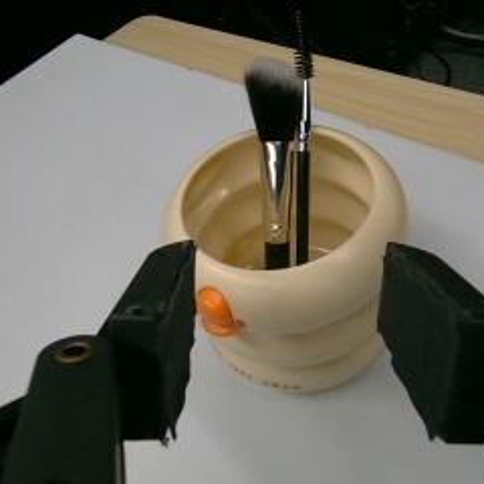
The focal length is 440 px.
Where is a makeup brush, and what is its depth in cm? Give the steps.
Pixel: (273, 85)
Endpoints: (270, 60), (290, 238)
Span in the image = √((290 - 270)² + (238 - 60)²) = 179 px
Physical span ≈ 7.8 cm
Distance from the camera = focal length × physical span / span in the image = 440 × 7.8 / 179 = 19.2 cm
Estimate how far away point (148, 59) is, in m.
0.47
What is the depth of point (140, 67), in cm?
45.8
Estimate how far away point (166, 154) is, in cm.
36.4
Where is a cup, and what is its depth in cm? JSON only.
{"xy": [289, 317], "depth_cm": 15.8}
